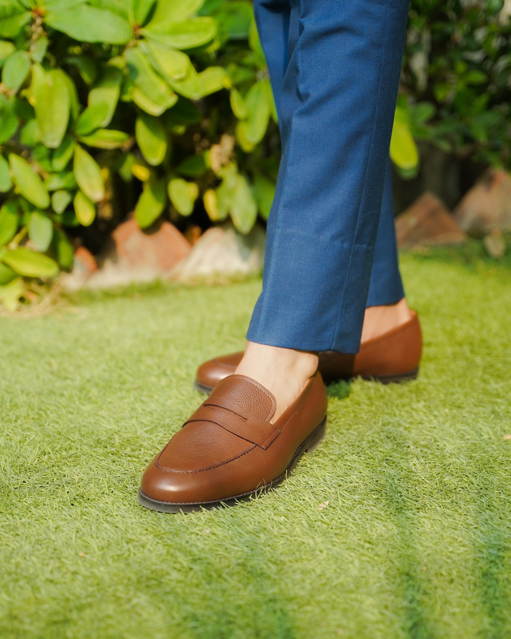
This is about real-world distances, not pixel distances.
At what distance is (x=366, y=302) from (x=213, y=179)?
1.39m

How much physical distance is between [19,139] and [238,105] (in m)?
0.71

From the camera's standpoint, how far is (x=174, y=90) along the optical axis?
5.36 feet

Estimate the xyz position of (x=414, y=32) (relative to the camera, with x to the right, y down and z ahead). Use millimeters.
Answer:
(853, -1539, 2822)

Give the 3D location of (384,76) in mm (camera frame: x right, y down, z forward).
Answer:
(176, -332, 718)

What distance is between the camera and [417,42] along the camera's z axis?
2.65 metres

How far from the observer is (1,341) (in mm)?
1352

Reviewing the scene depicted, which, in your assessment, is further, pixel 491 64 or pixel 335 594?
pixel 491 64

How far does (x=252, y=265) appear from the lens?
2.10 metres

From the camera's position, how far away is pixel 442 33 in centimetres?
259

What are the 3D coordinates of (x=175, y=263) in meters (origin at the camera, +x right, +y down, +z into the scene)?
(-0.32, -0.22, 2.09)

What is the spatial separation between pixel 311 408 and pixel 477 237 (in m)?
2.22

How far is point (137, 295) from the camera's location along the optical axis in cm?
187

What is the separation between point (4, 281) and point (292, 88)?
121 cm

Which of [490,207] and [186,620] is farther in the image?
[490,207]

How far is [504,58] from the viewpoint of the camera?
2.72 m

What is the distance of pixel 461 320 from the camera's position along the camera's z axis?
4.69ft

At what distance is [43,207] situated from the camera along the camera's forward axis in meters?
1.59

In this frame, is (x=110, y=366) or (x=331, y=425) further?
(x=110, y=366)

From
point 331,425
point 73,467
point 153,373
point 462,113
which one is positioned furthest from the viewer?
point 462,113

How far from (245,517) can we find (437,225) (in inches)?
88.4

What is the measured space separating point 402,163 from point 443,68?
1.07 meters

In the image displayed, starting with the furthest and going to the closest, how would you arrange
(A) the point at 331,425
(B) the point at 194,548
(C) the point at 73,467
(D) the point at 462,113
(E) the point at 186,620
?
(D) the point at 462,113, (A) the point at 331,425, (C) the point at 73,467, (B) the point at 194,548, (E) the point at 186,620
